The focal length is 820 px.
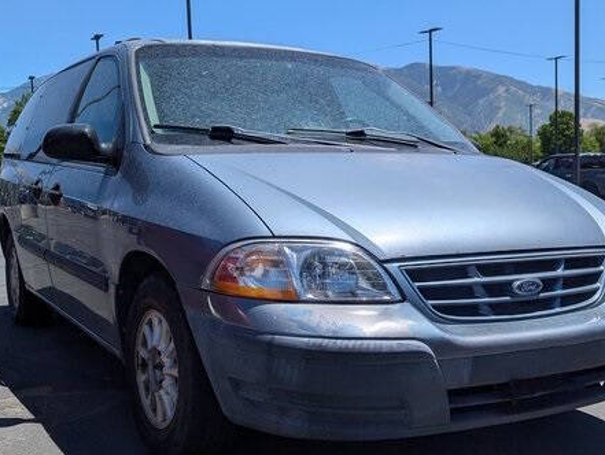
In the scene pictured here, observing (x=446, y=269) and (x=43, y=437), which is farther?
(x=43, y=437)

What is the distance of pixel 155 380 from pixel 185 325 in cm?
45

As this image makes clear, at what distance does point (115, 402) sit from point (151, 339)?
3.52 feet

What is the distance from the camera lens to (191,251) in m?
3.04

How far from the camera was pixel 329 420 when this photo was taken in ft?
9.02

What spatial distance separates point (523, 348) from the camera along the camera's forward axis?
2.84 meters

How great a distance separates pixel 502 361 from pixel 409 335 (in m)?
0.37

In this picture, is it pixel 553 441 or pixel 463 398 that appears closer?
pixel 463 398

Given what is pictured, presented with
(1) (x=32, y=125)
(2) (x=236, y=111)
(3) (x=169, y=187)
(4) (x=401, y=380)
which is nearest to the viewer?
(4) (x=401, y=380)

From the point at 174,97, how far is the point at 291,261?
148cm

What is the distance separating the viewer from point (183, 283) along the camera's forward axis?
3.07 m

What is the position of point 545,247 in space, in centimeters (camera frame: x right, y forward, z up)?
(91, 306, -7)

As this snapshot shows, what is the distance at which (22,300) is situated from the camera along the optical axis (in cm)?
620

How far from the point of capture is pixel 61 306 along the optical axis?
16.1 ft

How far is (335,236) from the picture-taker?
287 centimetres

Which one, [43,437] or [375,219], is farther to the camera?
[43,437]

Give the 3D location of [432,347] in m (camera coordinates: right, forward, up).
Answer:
(0.43, 2.72, -0.40)

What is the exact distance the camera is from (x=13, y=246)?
6254 mm

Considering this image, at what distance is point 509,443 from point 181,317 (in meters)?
1.61

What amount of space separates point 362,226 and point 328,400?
2.06 ft

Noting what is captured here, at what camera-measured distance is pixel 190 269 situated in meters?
3.03

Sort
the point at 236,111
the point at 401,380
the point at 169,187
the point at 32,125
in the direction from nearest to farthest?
the point at 401,380, the point at 169,187, the point at 236,111, the point at 32,125

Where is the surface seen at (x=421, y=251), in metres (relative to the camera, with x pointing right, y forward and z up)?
(0.42, 2.87, -0.08)
